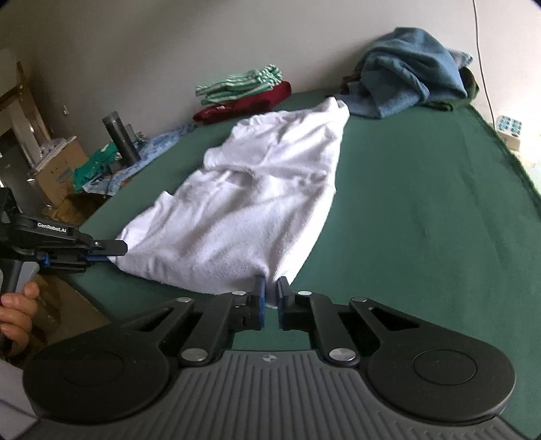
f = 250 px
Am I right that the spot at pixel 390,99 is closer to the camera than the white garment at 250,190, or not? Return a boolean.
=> false
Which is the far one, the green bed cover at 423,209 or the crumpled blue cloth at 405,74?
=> the crumpled blue cloth
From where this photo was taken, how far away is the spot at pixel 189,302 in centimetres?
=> 8.3 cm
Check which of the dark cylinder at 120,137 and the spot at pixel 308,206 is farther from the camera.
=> the dark cylinder at 120,137
